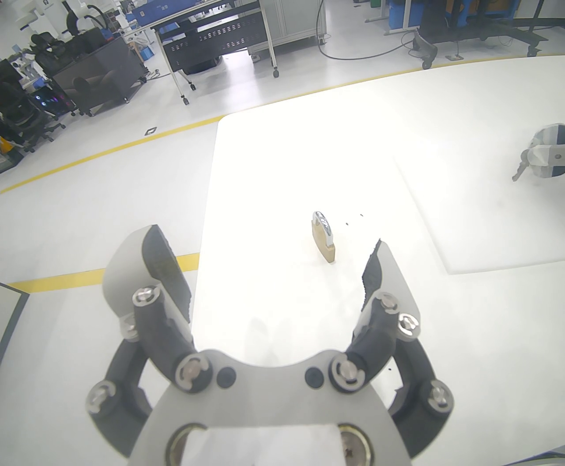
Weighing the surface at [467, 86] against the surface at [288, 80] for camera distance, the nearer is the surface at [467, 86].
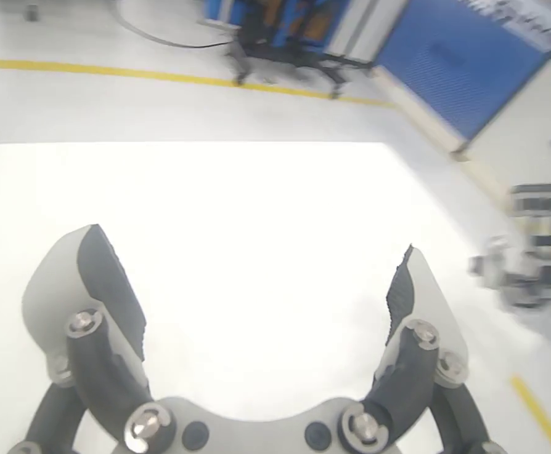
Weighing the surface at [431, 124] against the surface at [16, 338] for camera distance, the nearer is the surface at [16, 338].
